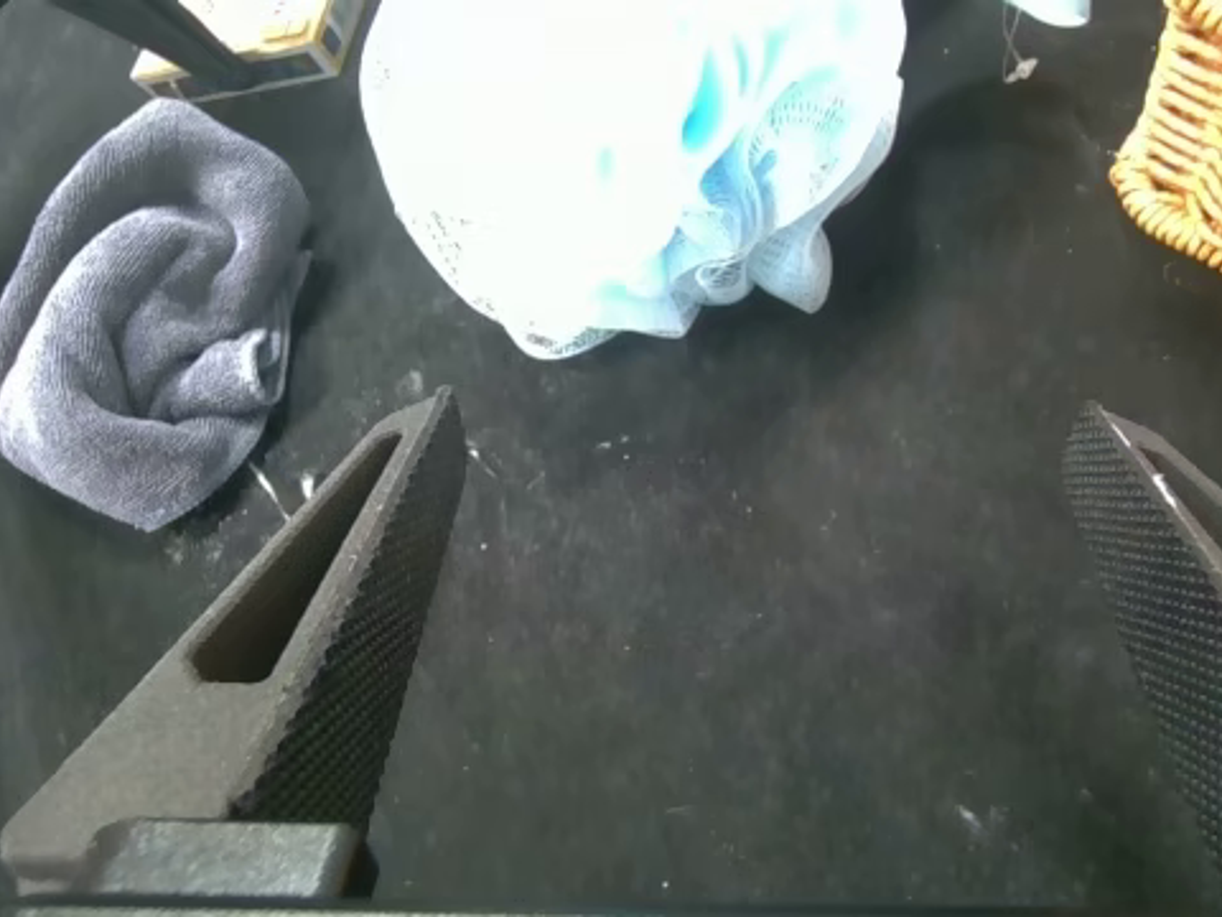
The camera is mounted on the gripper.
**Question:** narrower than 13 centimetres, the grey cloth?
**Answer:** yes

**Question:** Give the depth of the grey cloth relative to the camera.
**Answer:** 25.5 centimetres

